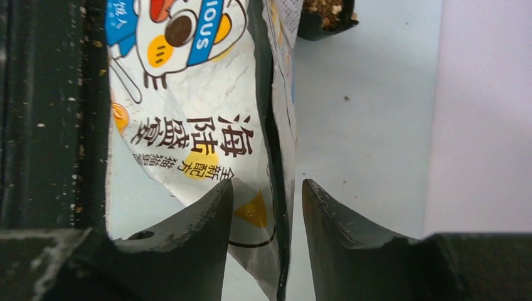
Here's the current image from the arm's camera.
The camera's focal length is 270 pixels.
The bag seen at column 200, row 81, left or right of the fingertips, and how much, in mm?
It's 43 millimetres to the left.
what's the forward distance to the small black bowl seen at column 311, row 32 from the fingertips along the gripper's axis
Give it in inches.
It's 12.5 inches.
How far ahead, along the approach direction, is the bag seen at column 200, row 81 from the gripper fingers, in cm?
Roughly 6.2 centimetres ahead of the tips.
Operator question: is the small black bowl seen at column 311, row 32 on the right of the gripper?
Yes.
